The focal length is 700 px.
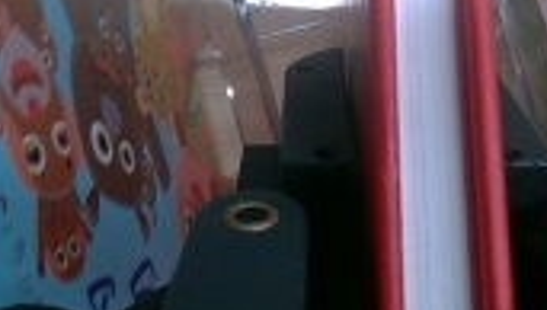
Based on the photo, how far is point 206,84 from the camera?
30.9 centimetres

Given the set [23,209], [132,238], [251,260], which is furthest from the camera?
[132,238]

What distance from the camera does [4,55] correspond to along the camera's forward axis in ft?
0.49

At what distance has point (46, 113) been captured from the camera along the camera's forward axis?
0.16 m

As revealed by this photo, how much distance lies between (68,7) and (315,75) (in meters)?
0.10

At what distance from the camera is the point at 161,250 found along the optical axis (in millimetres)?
214

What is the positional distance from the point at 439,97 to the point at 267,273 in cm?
2.6

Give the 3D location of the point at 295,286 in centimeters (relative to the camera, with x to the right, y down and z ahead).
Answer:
(0.2, 1.2, 6.6)

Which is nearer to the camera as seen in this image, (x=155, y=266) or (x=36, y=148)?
(x=36, y=148)

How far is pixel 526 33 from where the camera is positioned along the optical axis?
0.809ft

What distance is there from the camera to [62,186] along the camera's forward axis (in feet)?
0.53

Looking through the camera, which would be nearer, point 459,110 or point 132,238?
point 459,110

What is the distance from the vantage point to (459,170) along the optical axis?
73 mm

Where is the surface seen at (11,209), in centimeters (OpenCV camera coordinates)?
(-5.1, 1.0, 14.0)

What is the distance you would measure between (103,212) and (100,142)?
2.0cm

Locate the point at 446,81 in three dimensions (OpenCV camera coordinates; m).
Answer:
(0.019, -0.008, 0.074)

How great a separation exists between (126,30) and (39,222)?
9.6 centimetres

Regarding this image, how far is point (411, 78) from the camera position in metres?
0.07

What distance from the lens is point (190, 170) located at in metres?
0.26

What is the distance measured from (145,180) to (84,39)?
0.05 m

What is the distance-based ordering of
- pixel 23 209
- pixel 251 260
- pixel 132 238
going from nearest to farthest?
1. pixel 251 260
2. pixel 23 209
3. pixel 132 238

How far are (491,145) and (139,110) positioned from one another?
16.6 centimetres

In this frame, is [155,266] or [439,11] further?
[155,266]
